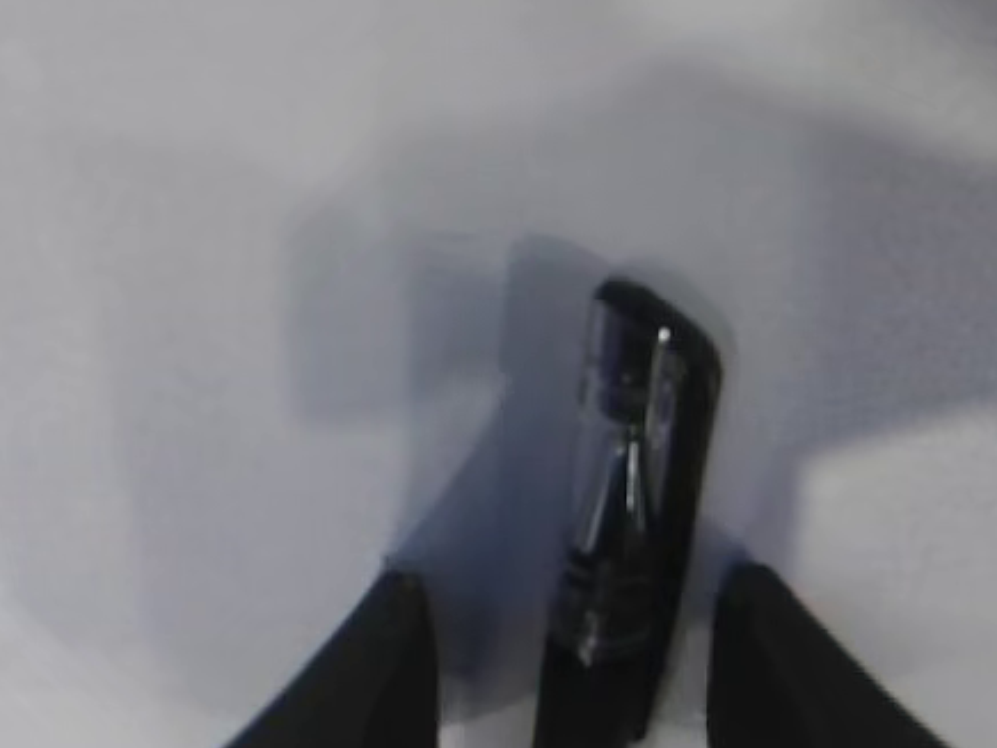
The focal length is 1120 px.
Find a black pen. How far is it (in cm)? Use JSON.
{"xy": [629, 481], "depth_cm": 10.6}
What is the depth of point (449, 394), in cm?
10.8
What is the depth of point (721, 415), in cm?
10.9
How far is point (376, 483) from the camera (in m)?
0.112
